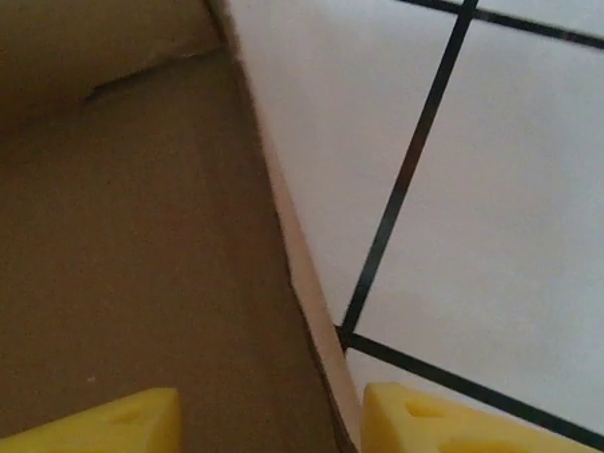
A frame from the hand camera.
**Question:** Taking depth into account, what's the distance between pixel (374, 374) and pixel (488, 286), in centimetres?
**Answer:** 3.7 cm.

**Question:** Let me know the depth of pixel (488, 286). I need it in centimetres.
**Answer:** 14.1 cm.

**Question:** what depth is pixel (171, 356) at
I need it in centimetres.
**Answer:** 14.4 cm.

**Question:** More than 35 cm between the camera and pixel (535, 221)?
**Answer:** Nope.

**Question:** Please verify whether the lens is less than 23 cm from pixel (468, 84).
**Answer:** Yep.

